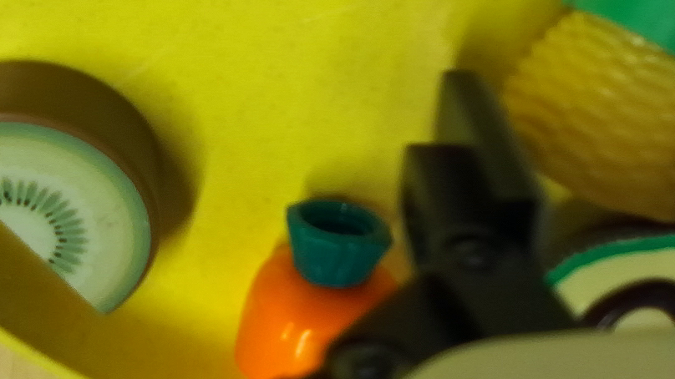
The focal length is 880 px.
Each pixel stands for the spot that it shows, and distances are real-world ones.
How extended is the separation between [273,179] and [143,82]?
0.113 feet

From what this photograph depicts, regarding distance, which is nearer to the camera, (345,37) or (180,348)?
(345,37)

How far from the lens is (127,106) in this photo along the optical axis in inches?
6.51

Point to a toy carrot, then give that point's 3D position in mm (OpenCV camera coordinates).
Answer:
(311, 321), at (-5, 25, 169)

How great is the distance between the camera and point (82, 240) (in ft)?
0.522

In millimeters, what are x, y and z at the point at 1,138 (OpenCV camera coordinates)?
(-57, -9, 145)

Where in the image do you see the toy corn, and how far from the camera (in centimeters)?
(619, 111), 15.1 centimeters

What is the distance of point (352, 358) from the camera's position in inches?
4.01

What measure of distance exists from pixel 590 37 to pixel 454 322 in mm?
67

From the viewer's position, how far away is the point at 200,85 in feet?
0.551

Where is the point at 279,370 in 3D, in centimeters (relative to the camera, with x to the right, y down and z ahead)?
(-1.1, 3.5, 17.3)

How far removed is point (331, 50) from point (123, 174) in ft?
0.151

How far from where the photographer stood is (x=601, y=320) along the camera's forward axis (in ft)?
0.605

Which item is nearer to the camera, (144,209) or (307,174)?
(144,209)

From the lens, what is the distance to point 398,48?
0.558 ft

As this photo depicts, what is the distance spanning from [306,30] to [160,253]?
0.193 ft

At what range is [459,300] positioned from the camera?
4.17 inches

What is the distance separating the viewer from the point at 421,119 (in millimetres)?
180

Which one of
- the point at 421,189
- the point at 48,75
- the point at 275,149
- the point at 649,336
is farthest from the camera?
the point at 275,149
